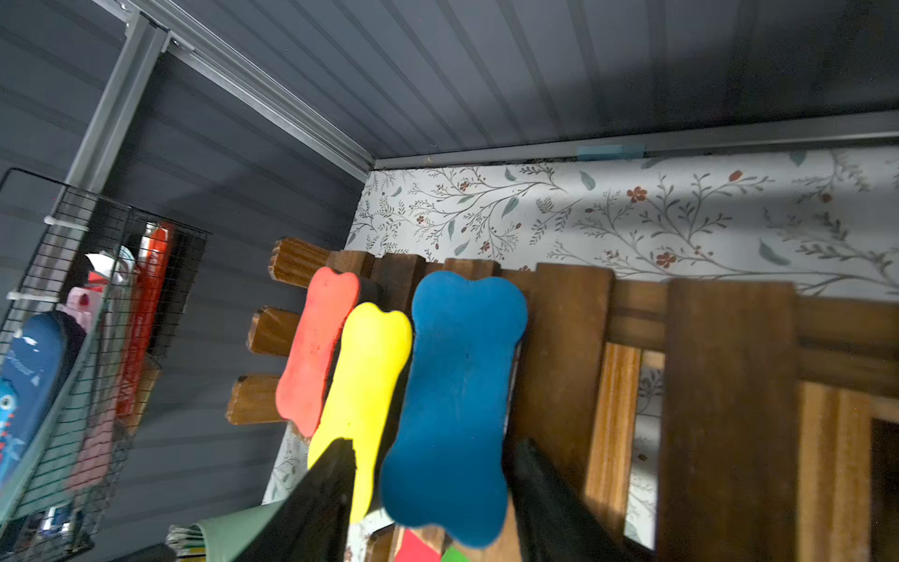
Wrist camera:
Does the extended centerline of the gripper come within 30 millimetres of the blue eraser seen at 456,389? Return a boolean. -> True
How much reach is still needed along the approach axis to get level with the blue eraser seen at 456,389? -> Approximately 10 millimetres.
